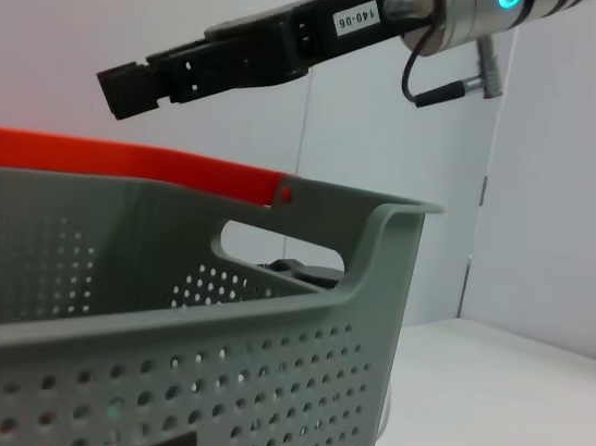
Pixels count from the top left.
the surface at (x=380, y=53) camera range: 707 millimetres
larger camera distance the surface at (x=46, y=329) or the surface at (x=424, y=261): the surface at (x=424, y=261)
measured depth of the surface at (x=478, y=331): 904 millimetres
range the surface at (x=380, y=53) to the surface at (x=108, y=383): 581 millimetres
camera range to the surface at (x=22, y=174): 414 millimetres
